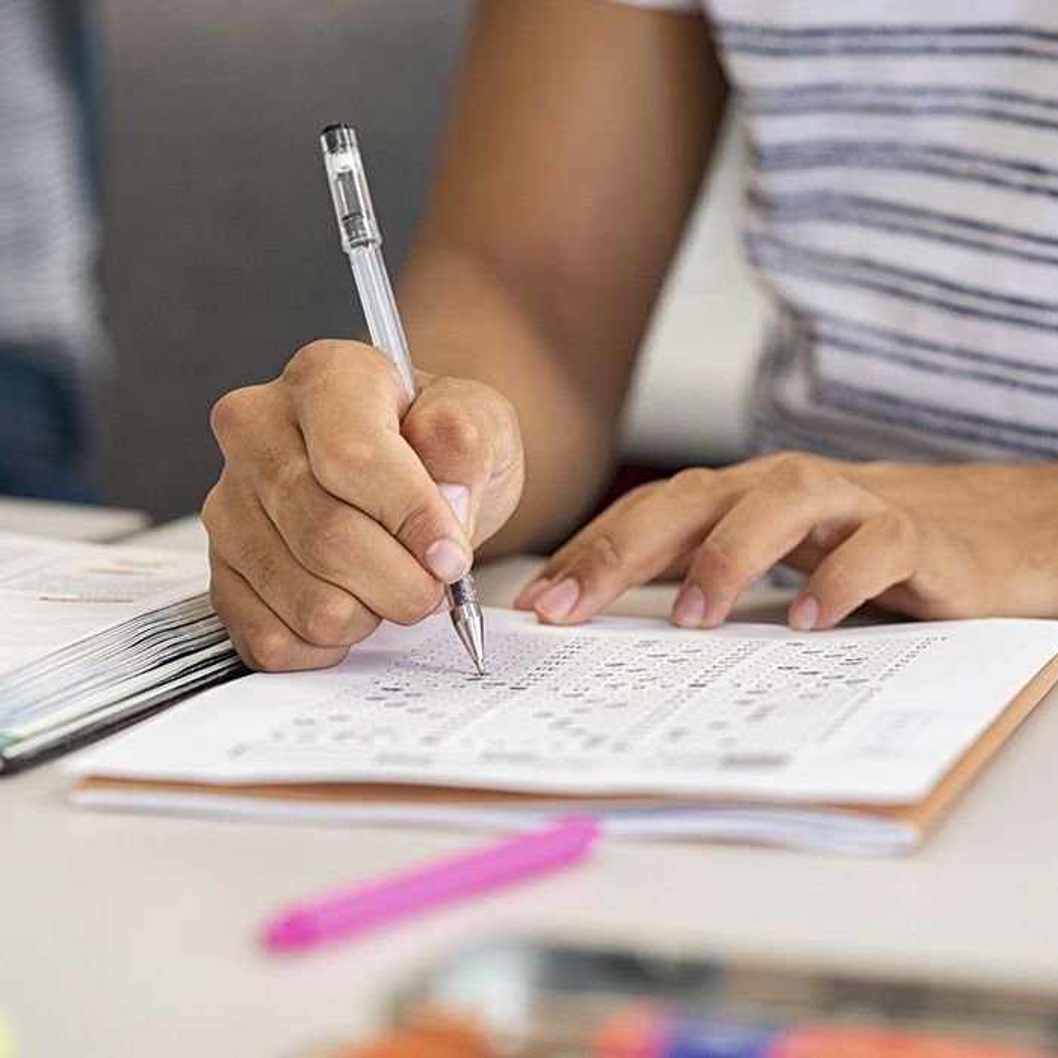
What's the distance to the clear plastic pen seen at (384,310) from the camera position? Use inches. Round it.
29 inches.
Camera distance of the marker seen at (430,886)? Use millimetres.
566 millimetres.
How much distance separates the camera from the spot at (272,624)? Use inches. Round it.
28 inches.
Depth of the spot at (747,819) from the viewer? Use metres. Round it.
0.59 metres.
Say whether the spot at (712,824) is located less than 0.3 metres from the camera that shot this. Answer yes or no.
No.
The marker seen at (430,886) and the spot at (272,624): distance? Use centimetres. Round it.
15 centimetres.
